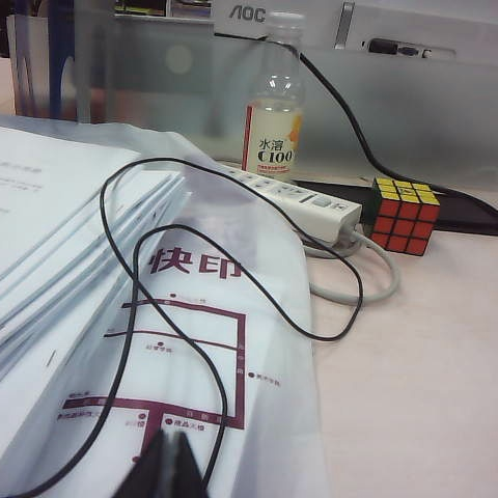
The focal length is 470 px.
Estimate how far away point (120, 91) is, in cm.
62.4
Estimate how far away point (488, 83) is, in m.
0.614
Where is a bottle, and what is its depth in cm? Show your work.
Position in the image: (273, 123)
Opposite edges: (253, 94), (303, 98)
Span in pixels = √((303 - 253)² + (98 - 94)²) = 50 px
Actual span ≈ 5.8 cm
Distance = focal length · actual span / span in pixels = 470 · 5.8 / 50 = 54.5 cm
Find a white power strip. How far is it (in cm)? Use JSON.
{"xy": [322, 215], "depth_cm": 45.7}
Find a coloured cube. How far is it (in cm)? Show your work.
Position in the image: (402, 210)
Opposite edges: (395, 251), (406, 182)
Span in pixels = √((406 - 395)² + (251 - 182)²) = 70 px
Actual span ≈ 7.6 cm
Distance = focal length · actual span / span in pixels = 470 · 7.6 / 70 = 51.0 cm
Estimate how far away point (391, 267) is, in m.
0.454
